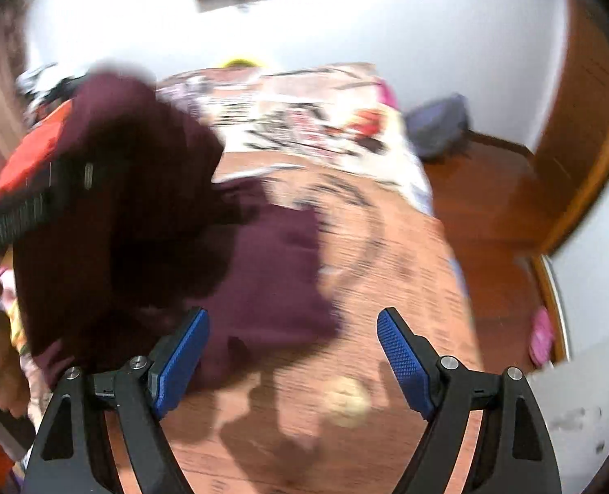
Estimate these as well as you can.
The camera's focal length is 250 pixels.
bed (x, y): (401, 271)
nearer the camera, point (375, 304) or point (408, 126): point (375, 304)
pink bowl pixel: not in view
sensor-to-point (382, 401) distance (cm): 15.8
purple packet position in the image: purple packet not visible
